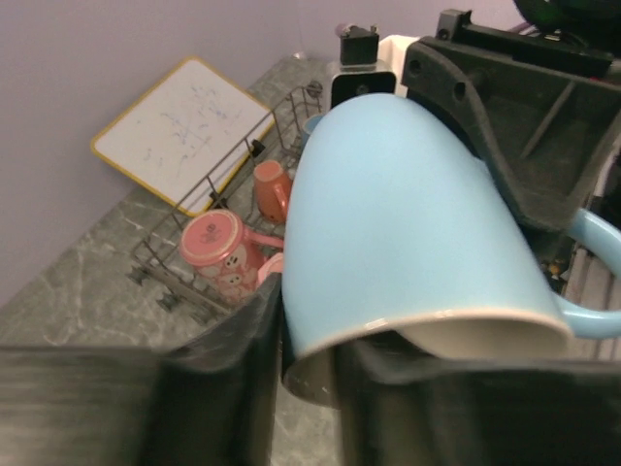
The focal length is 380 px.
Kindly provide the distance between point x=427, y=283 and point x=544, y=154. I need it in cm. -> I get 8.9 centimeters.
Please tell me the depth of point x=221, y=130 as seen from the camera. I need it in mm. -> I'd say 718 millimeters.
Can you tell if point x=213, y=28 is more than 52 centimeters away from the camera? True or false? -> True.
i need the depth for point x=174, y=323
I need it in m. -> 0.546 meters, roughly.
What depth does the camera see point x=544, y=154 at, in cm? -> That's 14.2 centimeters.
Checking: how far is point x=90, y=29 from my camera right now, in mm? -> Estimated at 589 millimeters.
